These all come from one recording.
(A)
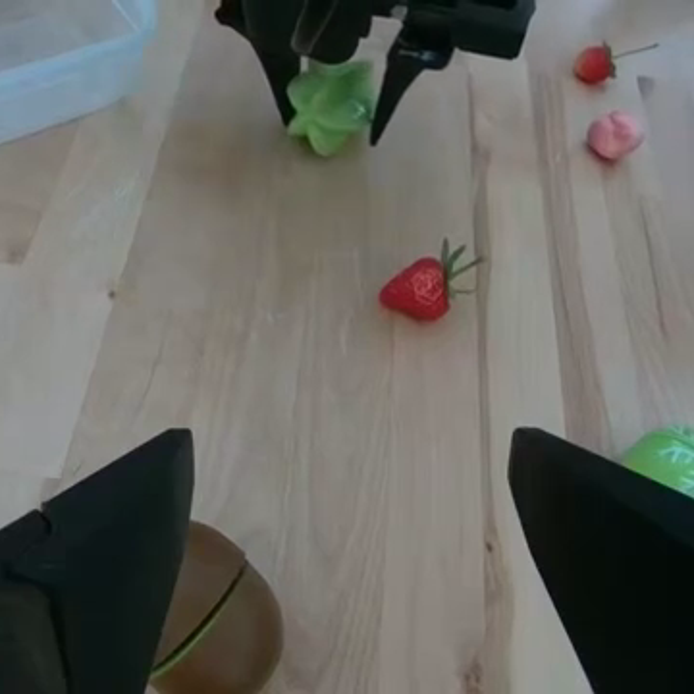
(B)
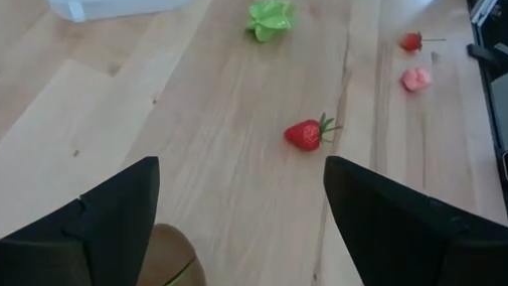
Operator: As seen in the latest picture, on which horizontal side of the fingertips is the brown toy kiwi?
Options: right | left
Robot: left
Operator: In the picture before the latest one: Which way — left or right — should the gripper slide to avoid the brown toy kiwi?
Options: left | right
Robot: right
